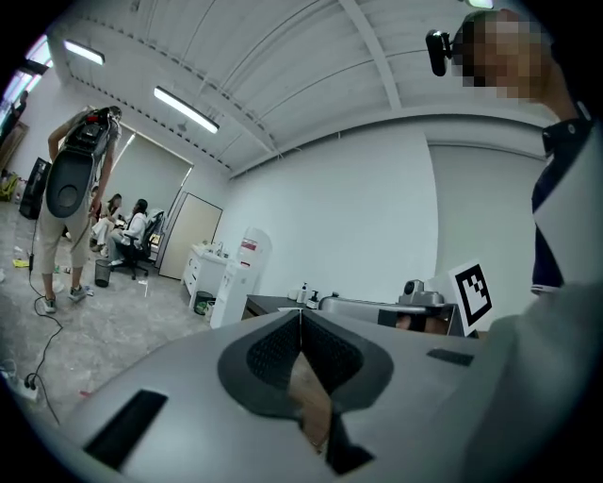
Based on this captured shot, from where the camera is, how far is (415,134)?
103.0 centimetres

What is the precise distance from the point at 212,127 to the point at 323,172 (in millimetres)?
1854

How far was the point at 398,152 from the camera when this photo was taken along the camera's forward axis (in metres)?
1.102

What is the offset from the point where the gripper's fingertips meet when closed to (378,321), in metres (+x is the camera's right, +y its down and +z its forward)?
(0.070, 0.027, 0.011)

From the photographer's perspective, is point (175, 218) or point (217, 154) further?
point (217, 154)

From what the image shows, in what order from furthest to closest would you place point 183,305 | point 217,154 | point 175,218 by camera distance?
point 217,154 → point 175,218 → point 183,305

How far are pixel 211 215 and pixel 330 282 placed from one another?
3.230 meters

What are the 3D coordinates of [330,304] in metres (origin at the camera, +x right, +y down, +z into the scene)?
(0.031, 0.067, 0.142)

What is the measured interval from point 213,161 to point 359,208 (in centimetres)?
388.2

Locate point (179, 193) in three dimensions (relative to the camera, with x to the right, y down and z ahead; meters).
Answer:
(-2.943, -1.143, 2.754)

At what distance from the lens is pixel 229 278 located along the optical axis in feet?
4.763

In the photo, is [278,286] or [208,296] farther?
[208,296]

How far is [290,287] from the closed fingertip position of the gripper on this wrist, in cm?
128.4

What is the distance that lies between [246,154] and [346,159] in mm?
2346

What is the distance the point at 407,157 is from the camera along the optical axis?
40.68 inches

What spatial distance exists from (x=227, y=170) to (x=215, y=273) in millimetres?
3020

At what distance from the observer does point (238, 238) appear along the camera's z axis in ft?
7.411

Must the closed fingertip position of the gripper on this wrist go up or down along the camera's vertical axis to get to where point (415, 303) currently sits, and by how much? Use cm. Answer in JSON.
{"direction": "down", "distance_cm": 2.2}

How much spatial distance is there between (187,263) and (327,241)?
2543 mm

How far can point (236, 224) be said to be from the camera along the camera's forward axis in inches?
98.25

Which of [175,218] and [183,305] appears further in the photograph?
[175,218]

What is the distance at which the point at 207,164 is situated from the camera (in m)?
3.102

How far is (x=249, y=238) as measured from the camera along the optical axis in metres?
1.594

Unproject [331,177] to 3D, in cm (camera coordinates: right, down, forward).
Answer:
(34.2, -70.9, 150.5)

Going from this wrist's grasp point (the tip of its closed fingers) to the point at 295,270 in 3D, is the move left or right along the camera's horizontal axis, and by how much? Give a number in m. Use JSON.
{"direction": "left", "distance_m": 0.060}

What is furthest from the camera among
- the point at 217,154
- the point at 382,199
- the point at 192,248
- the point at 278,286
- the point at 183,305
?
the point at 217,154

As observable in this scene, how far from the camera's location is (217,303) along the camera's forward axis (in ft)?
4.820
